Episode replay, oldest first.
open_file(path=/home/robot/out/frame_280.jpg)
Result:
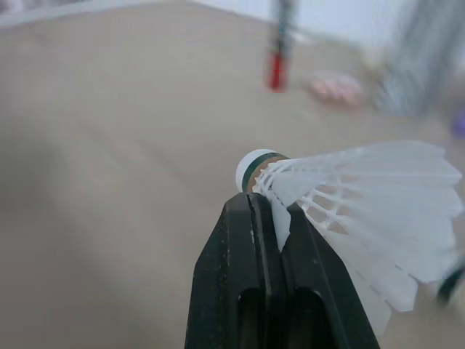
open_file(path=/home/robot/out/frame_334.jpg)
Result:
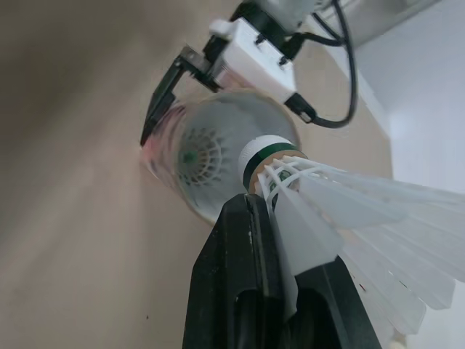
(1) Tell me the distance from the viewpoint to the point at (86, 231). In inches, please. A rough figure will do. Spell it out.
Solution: Eight inches.
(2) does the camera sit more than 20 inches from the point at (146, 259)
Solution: Nope.
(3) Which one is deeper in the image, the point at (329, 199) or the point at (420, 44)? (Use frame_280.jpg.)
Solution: The point at (420, 44).
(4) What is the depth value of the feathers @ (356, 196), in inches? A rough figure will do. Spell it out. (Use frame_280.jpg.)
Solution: Four inches.
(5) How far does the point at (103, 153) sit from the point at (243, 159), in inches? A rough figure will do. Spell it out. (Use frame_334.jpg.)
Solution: Six inches.
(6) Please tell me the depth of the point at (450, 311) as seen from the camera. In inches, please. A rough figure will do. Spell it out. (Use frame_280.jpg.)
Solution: Five inches.
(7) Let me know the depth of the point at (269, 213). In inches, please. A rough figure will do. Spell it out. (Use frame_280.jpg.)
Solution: Three inches.
